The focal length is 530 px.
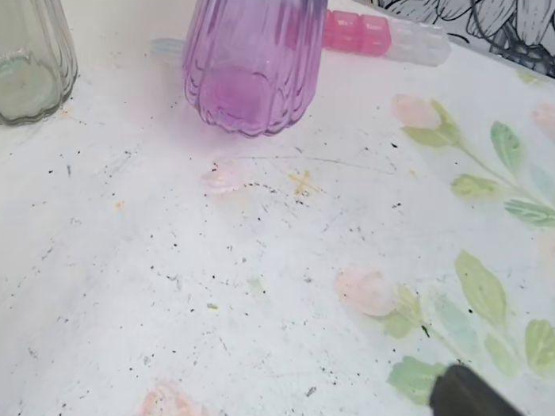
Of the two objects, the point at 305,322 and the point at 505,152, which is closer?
the point at 305,322

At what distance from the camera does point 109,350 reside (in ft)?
1.148

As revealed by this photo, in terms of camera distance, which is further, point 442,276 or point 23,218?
point 442,276

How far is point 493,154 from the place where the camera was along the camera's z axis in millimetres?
513

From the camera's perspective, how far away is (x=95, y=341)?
0.350 meters

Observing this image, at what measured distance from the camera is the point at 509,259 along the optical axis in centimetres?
45.8

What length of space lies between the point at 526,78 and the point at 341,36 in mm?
188

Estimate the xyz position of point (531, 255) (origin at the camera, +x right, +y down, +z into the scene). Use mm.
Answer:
(185, 27, 464)

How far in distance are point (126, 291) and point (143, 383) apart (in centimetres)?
5.6

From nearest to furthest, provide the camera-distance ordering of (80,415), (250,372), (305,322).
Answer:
1. (80,415)
2. (250,372)
3. (305,322)

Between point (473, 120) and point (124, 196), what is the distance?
329mm

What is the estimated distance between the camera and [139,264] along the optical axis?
38.4 centimetres

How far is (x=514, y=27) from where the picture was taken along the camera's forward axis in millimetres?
638

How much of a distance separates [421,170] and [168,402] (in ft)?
0.896

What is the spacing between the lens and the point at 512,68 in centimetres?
58.3

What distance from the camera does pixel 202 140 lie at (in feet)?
1.488

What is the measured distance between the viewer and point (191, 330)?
37.1 cm

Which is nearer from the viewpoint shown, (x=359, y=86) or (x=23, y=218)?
(x=23, y=218)

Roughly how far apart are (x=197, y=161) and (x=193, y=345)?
14.1 cm

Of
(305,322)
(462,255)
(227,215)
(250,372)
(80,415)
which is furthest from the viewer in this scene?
(462,255)

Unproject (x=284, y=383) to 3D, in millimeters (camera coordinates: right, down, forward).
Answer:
(-1, 99, 369)

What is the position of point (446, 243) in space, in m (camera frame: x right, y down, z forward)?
(0.123, 0.020, 0.452)

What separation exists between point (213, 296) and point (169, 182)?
3.68 inches
